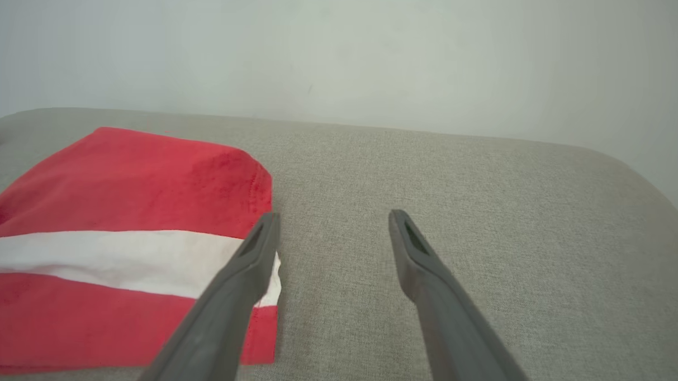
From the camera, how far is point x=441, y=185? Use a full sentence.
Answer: In this image, the depth of point x=441, y=185 is roughly 28 cm.
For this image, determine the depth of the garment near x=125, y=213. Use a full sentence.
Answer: The garment near x=125, y=213 lies at roughly 17 cm from the camera.
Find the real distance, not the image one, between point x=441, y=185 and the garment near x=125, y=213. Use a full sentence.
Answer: The 3D distance between point x=441, y=185 and the garment near x=125, y=213 comes to 26 cm.
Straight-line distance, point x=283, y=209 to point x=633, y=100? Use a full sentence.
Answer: Taking depth into account, point x=283, y=209 and point x=633, y=100 are 61 cm apart.
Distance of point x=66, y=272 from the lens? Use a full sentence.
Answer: The range from the camera to point x=66, y=272 is 16 cm.
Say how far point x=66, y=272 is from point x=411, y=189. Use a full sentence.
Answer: The distance separating point x=66, y=272 and point x=411, y=189 is roughly 27 cm.
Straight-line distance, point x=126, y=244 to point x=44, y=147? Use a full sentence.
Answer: The distance from point x=126, y=244 to point x=44, y=147 is 34 cm.
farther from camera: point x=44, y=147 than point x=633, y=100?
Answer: no
